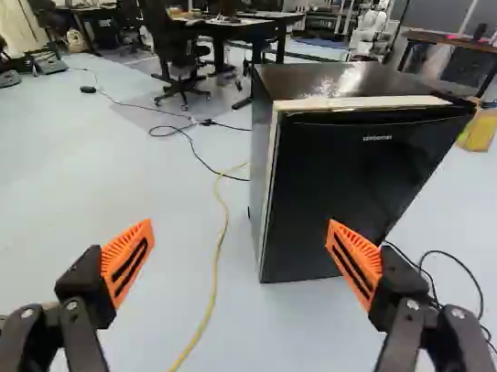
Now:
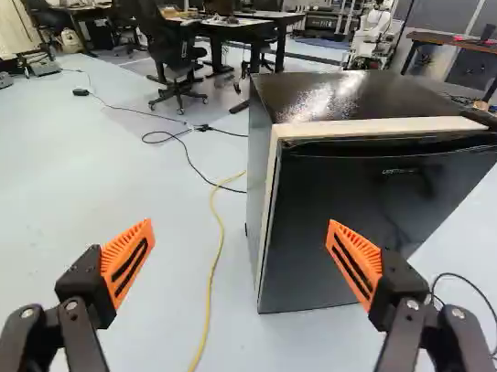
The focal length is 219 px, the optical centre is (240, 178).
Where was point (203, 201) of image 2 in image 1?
[208, 188]
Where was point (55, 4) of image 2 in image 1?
[60, 4]
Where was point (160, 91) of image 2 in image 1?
[165, 89]
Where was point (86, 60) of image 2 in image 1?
[92, 59]
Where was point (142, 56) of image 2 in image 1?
[146, 55]
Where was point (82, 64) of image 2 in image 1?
[88, 63]
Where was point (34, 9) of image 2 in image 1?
[40, 9]
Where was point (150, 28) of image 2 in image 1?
[157, 28]
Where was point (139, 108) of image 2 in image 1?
[145, 104]
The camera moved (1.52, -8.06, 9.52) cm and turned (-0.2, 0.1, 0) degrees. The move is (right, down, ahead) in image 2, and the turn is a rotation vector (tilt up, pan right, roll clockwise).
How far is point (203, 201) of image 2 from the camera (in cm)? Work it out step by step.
Same point in image 1: (208, 188)
Lens distortion: small
Without the rotation = (208, 188) rotated by (0.2, -0.1, 0) degrees = (208, 187)
Shift in y = 187 - 201 = -14 px
Pixels from centre = 187 - 178 = 9 px
Depth = (focal length × move down - pixels from centre × move ahead) / shift = (219 × (-8.06) - 9 × 9.52) / (-14) = (-1765.14 - 85.68) / (-14) = -1850.82 / (-14) = 132.2 cm
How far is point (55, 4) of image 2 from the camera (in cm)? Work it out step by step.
Same point in image 1: (60, 4)
Lens distortion: too large to triangulate
Depth by eye ≈ 434.3 cm
